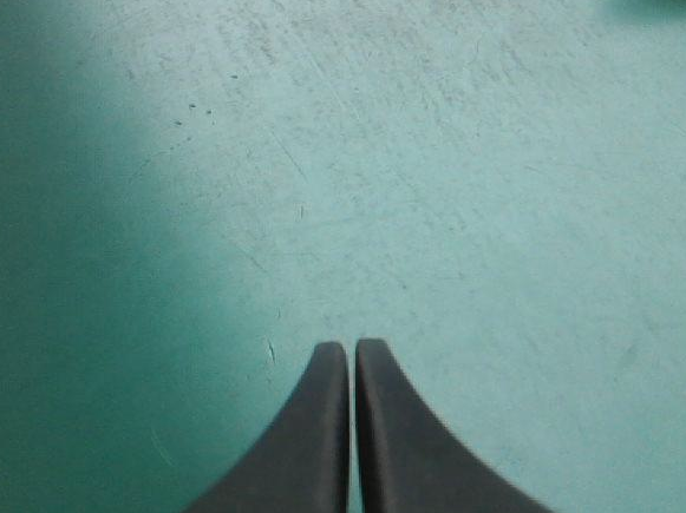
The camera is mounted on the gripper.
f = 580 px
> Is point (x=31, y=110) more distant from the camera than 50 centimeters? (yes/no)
No
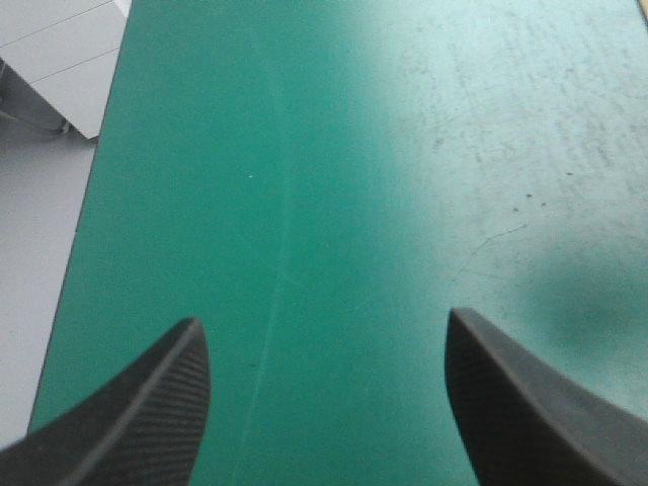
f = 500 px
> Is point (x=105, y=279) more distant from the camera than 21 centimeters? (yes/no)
Yes
